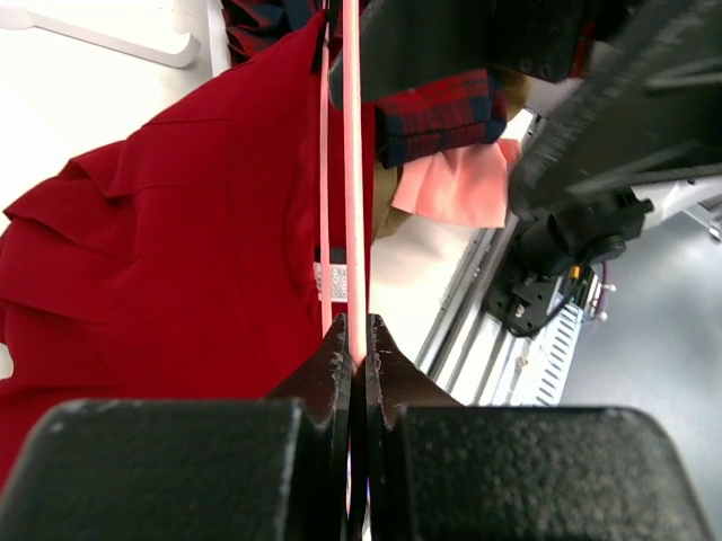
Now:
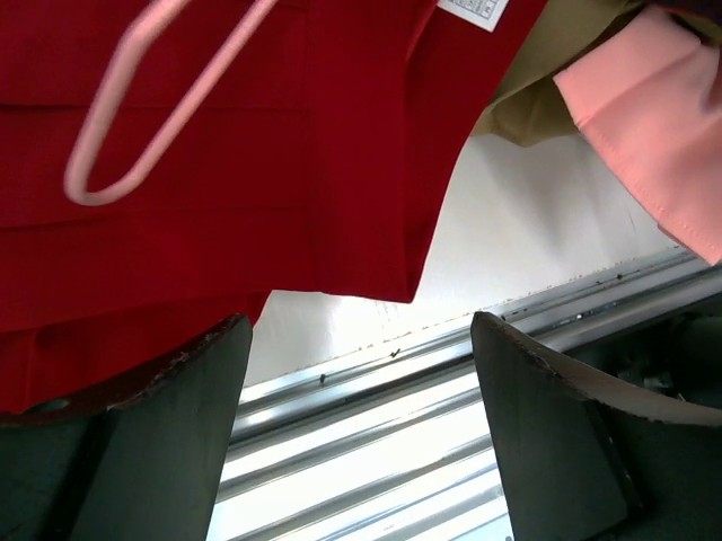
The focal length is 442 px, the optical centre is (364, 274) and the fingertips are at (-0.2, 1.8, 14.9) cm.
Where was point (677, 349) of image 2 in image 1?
[526, 257]
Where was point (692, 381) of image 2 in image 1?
[543, 265]
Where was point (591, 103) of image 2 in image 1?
[411, 202]
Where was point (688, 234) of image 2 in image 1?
[486, 222]
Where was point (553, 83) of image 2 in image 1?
[390, 205]
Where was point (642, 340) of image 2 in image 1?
[509, 264]
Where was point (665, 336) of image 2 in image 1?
[516, 255]
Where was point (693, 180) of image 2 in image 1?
[470, 201]
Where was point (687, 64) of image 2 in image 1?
[433, 164]
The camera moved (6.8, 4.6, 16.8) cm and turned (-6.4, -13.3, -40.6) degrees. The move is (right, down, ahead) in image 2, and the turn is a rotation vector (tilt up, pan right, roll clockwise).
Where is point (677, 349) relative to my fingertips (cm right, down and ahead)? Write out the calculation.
In image 1: (526, 257)
Lens distortion: too large to triangulate
Estimated depth: about 29.5 cm
Right of the camera: about 21.1 cm
Down from the camera: about 5.1 cm
From the fingertips = (right, down, depth) - fingertips = (21.1, 5.1, 29.5) - (-0.2, 1.8, 14.9) = (21.3, 3.3, 14.6) cm
Between the fingers? no
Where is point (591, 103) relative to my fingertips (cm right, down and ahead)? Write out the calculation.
In image 1: (411, 202)
Lens distortion: small
Corrected for the turn = (411, 202) rotated by (6.4, 13.3, 40.6) degrees = (570, 237)
Disparity in y = 237 - 103 = 134 px
Pixels from centre = 237 - 274 = -37 px
Depth = (focal length * move down - pixels from centre * move ahead) / disparity = (442 * 4.6 - (-37) * 16.8) / 134 = (2033.2 - (-621.6)) / 134 = 2654.8 / 134 = 19.8 cm
Right of the camera: about 10.3 cm
Down from the camera: about -7.8 cm
From the fingertips = (right, down, depth) - fingertips = (10.3, -7.8, 19.8) - (-0.2, 1.8, 14.9) = (10.5, -9.6, 4.9) cm
Between the fingers? no
